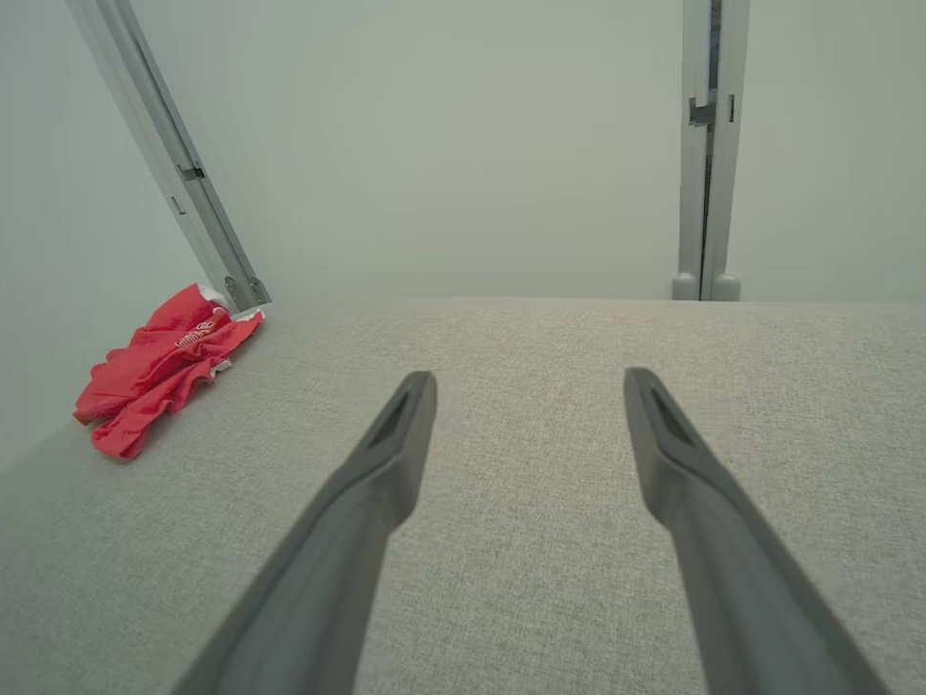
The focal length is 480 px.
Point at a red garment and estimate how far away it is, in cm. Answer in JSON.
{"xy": [143, 382], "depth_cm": 43.0}
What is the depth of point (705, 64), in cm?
62.5
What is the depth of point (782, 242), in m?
0.711
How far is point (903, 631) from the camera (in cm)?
19.5
